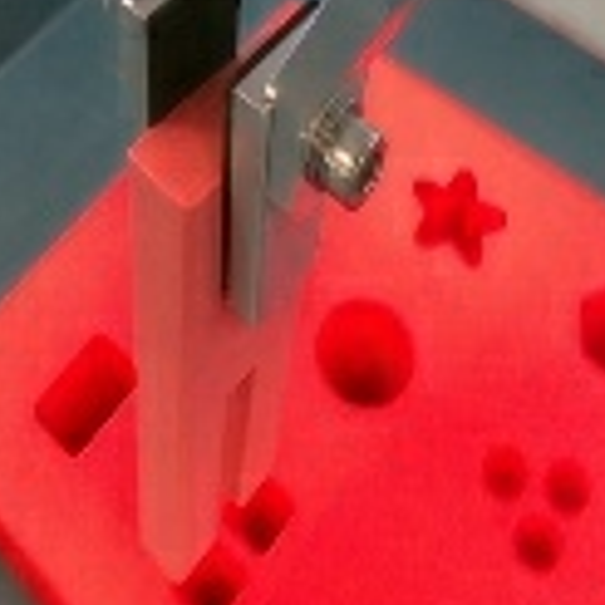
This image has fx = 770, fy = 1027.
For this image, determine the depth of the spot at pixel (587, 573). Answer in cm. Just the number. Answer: 25.1
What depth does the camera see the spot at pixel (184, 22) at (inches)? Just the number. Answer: 5.2
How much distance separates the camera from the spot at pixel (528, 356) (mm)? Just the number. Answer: 288
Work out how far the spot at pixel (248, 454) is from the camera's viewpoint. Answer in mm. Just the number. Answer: 196
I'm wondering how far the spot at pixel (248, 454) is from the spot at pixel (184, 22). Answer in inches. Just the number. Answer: 3.6
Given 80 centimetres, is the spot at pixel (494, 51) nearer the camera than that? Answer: yes
